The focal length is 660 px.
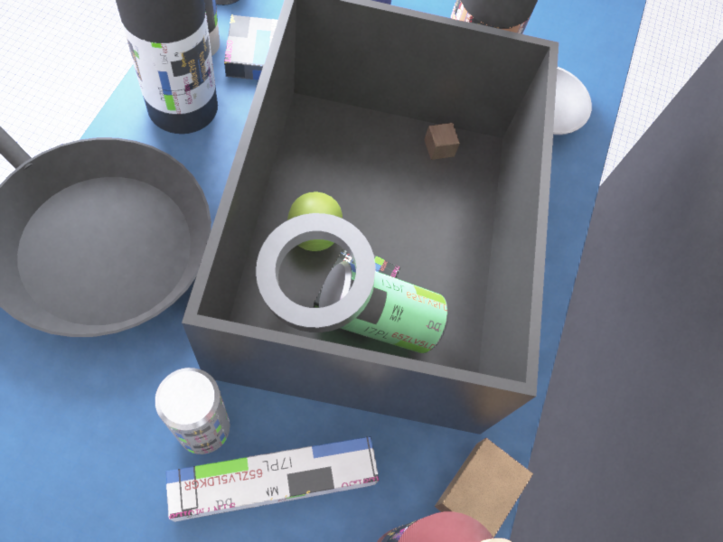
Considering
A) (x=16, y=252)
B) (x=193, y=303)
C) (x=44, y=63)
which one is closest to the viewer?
(x=193, y=303)

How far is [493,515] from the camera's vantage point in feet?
2.073

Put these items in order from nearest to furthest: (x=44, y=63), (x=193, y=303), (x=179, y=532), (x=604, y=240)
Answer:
(x=193, y=303) → (x=179, y=532) → (x=604, y=240) → (x=44, y=63)

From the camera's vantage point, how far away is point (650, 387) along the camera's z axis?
3.204 feet

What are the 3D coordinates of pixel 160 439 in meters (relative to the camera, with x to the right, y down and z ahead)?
(-0.203, 0.170, 0.662)

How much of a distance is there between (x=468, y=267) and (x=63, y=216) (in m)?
0.471

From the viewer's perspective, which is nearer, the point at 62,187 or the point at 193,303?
the point at 193,303

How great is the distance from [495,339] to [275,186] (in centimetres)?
32.0

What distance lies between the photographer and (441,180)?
0.826 metres

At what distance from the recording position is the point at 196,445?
61.2 cm

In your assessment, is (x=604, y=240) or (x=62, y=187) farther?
(x=604, y=240)

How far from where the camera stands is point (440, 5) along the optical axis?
3.134 feet

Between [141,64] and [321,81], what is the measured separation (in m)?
0.221

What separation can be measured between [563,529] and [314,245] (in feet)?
2.301

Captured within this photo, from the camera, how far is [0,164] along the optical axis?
1.685 meters

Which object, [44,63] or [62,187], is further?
[44,63]

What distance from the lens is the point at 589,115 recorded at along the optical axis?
2.834 feet

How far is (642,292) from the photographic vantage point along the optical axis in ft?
3.786

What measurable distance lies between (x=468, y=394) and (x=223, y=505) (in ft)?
0.817

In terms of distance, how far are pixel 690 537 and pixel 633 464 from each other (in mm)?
201

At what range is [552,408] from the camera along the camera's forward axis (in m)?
1.394

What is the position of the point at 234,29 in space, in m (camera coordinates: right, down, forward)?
(-0.166, -0.316, 0.857)

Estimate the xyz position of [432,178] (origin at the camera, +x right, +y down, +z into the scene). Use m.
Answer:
(0.089, -0.117, 0.826)
